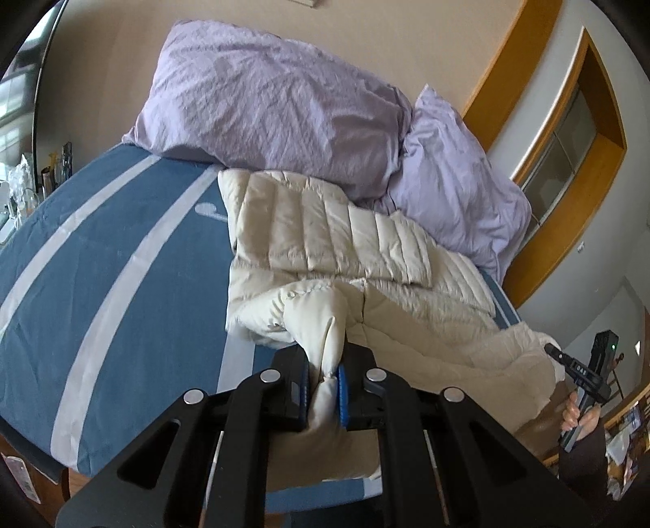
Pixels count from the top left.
Q: Which of the blue bedspread near column 122, row 264 and point column 138, row 373 is at the front, depth-wise?
A: point column 138, row 373
Q: In terms of distance from the camera, does point column 131, row 202 exceed point column 319, row 128? Write 1 for yes and 0 for no.
A: 0
Q: Quick one: depth of point column 334, row 207? Answer in meters.
A: 0.41
Q: i need the depth for point column 138, row 426
Answer in meters.
A: 0.12
Q: Can you tell me which is farther away, point column 380, row 144 or point column 298, row 392?
A: point column 380, row 144
